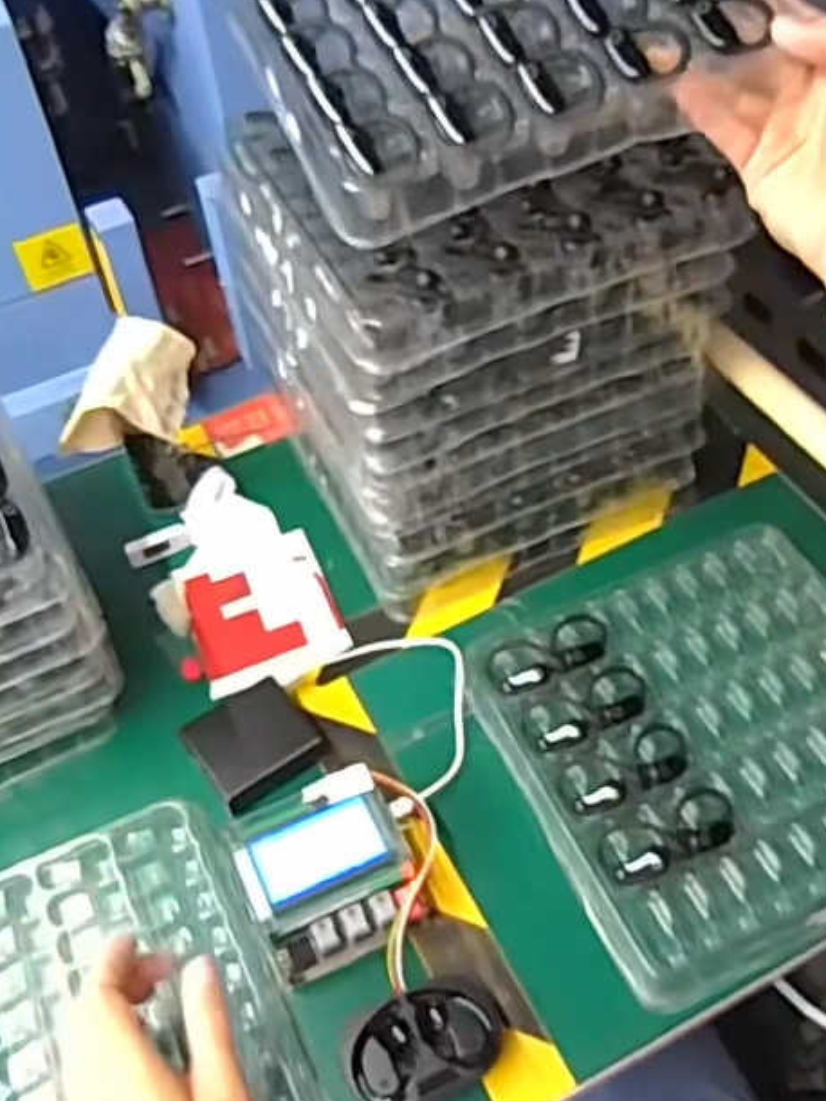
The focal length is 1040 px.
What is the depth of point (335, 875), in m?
0.614
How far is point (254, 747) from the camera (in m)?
0.692
